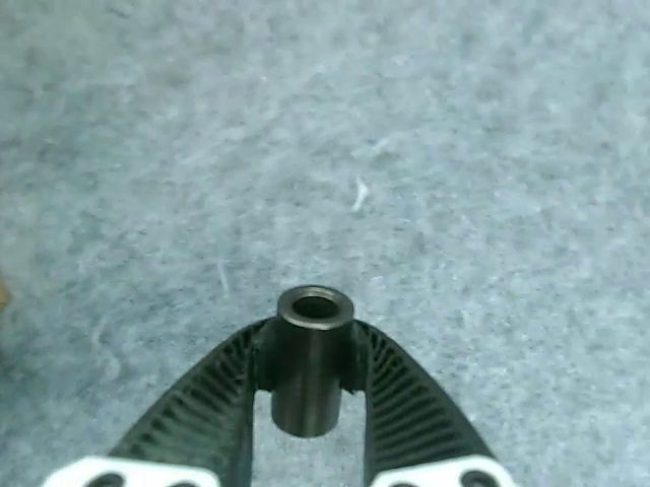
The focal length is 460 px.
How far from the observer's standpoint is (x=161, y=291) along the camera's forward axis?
175 mm

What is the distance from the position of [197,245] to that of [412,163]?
87 mm

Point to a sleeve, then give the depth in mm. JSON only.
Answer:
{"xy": [308, 379], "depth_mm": 106}

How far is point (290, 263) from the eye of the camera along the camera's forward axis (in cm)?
17.1

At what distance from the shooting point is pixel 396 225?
0.168 m

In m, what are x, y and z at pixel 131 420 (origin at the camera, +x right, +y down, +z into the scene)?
(-0.078, 0.067, 0.174)

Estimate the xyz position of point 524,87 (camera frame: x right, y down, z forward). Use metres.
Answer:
(0.067, -0.056, 0.165)

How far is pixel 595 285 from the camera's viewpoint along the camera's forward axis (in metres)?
0.161

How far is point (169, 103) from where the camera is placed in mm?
178

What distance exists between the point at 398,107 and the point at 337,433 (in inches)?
4.80

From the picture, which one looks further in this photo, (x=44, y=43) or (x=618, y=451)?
(x=44, y=43)

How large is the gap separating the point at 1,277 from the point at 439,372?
0.174 m

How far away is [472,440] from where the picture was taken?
0.080 meters

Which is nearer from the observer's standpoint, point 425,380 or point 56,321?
point 425,380

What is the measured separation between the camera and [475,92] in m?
0.167

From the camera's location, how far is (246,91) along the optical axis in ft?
0.574

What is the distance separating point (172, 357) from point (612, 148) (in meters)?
0.177
